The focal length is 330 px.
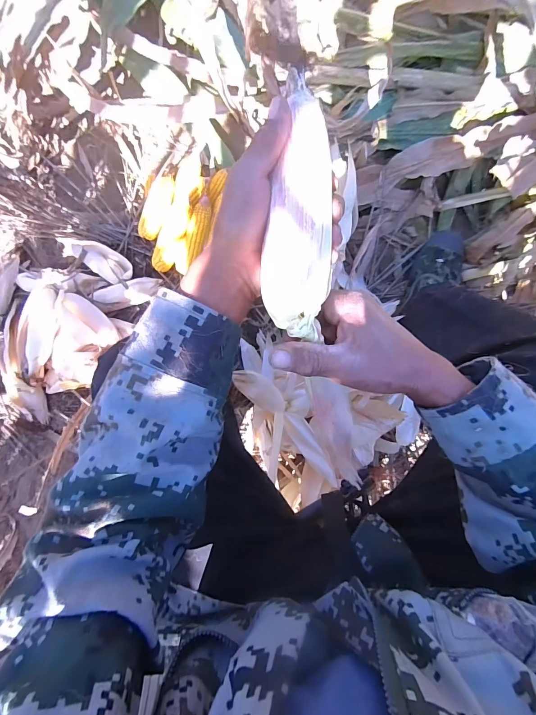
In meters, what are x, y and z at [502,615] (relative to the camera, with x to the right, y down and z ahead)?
(0.174, 0.192, 0.247)

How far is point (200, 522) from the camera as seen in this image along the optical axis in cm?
31.8

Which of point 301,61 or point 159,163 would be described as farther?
point 159,163

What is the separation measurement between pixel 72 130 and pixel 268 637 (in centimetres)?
108.7

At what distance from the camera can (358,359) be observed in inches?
10.40

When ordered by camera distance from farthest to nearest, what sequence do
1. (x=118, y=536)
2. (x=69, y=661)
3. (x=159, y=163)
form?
1. (x=159, y=163)
2. (x=118, y=536)
3. (x=69, y=661)

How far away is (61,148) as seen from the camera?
85.5 centimetres

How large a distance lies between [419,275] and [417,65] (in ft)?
1.361

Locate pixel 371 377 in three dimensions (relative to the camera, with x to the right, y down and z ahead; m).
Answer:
(0.084, 0.016, 0.270)

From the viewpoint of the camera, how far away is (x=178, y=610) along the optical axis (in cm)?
38.7

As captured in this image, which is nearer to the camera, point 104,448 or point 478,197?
point 104,448

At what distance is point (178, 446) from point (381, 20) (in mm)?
788

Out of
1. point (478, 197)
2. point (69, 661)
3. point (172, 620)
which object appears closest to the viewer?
point (69, 661)

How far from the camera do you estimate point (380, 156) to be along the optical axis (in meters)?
0.744

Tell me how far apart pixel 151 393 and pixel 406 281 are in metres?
0.692

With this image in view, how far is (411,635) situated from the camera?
22.5 centimetres

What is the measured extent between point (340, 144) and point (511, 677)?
2.456ft

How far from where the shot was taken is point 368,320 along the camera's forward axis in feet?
0.892

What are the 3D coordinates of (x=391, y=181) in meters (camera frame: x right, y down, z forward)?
(0.249, -0.356, 0.671)

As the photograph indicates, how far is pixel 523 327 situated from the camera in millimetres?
401

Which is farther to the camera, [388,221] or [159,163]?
[159,163]

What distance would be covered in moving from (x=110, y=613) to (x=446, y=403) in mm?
287

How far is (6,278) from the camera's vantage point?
2.741ft
